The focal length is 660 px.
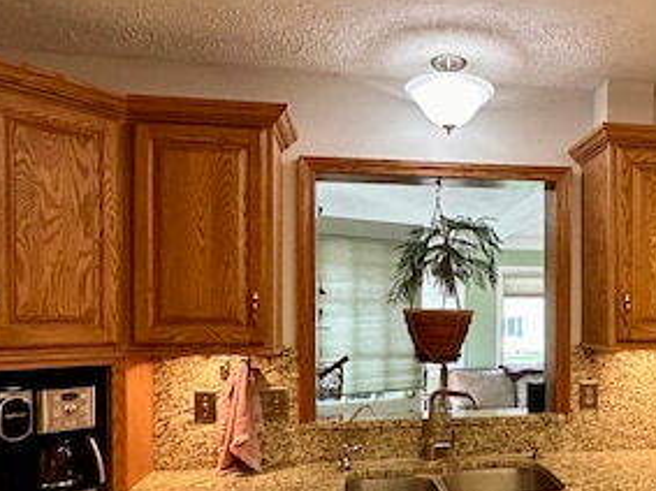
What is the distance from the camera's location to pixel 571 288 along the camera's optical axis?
2695 millimetres

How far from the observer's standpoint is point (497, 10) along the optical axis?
215 centimetres

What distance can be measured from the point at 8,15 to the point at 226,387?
4.69 ft

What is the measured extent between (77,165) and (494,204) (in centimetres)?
325

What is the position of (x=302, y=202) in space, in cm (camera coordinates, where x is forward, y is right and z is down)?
(277, -8, -16)

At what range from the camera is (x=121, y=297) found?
2.33 metres

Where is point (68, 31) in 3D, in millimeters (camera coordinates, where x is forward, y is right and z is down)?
(2607, -845, -709)

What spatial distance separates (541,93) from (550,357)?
3.77ft

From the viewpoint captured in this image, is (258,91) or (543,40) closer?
(543,40)

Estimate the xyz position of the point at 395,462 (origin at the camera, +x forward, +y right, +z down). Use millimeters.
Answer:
(2585, 275, 877)

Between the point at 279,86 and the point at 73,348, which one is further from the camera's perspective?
the point at 279,86

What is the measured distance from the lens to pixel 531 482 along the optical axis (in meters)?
2.40

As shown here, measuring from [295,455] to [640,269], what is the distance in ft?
5.07

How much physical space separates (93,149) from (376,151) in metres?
1.05

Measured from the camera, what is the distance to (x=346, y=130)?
9.26 feet

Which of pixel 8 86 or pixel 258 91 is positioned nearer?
pixel 8 86

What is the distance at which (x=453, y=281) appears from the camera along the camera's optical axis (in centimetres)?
302

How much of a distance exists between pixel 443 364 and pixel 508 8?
134cm

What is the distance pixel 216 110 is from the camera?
2.39 meters

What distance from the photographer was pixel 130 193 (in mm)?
2377

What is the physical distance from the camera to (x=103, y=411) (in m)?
2.32
